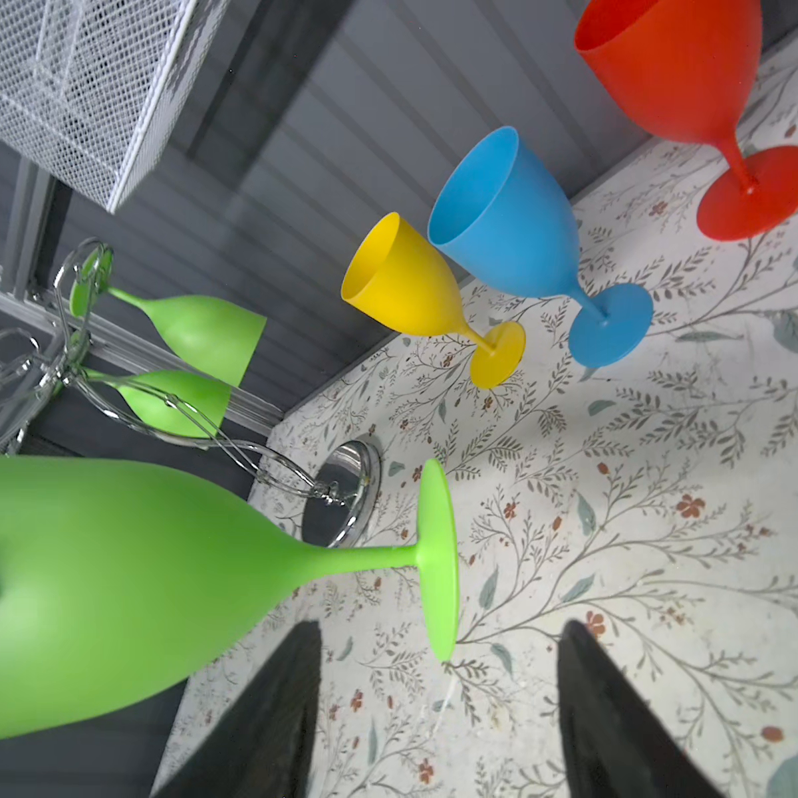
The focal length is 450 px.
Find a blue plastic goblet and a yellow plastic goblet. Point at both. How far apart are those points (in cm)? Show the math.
Blue plastic goblet: at (504, 225), depth ≈ 26.5 cm
Yellow plastic goblet: at (402, 286), depth ≈ 36.4 cm
Offset across the image ≈ 7.0 cm
Depth offset = 36.4 − 26.5 = 9.9 cm
Straight-line distance = √(offset across the image² + depth offset²) = √(7.0² + 9.9²) = 12.1 cm
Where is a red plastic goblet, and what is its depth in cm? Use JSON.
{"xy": [672, 54], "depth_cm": 22.9}
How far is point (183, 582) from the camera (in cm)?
14.8
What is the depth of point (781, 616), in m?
0.214
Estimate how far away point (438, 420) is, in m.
0.500
